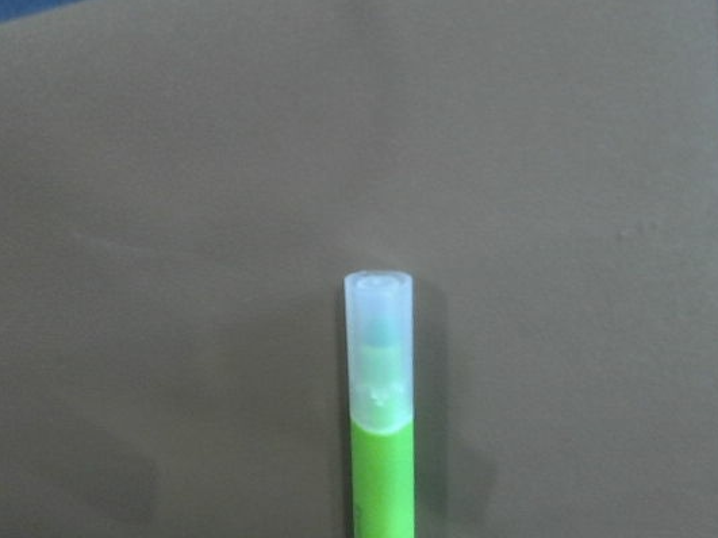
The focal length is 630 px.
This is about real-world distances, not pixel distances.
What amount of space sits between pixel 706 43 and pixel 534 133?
0.137 feet

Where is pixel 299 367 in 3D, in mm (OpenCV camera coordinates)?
(-15, 25, 160)

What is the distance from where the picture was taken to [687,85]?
0.14 metres

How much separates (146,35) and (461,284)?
9.2 cm

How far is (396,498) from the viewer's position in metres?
0.16

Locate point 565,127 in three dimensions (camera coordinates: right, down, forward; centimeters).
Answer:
(4.7, -3.2, 14.3)

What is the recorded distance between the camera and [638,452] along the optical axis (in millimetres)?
166

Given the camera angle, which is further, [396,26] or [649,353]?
[649,353]

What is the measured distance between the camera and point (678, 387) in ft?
0.53

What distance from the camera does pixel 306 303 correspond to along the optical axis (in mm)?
155

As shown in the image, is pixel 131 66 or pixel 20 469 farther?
pixel 20 469

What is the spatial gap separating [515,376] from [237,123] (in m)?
0.09

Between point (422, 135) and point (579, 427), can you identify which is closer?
point (422, 135)

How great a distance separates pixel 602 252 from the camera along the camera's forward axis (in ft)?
0.50

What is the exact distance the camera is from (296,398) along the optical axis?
0.16 meters

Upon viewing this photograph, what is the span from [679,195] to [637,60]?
33 mm

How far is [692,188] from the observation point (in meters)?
0.15

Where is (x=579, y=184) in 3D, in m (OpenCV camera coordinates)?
(0.052, -0.020, 0.147)

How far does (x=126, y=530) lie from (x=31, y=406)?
4.3cm

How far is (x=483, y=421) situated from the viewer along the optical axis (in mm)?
164

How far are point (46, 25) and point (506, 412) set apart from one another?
0.468 feet
